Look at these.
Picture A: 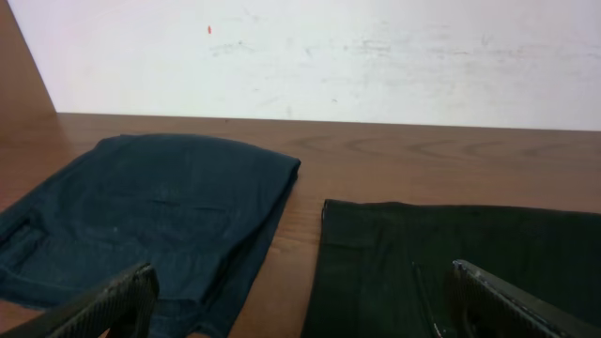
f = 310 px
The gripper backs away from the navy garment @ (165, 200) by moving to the right.
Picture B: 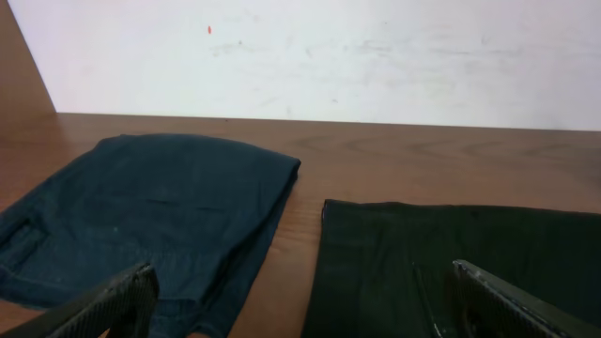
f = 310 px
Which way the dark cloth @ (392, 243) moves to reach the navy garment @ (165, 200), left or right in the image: left.
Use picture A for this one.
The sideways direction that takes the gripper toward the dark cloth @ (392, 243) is right.
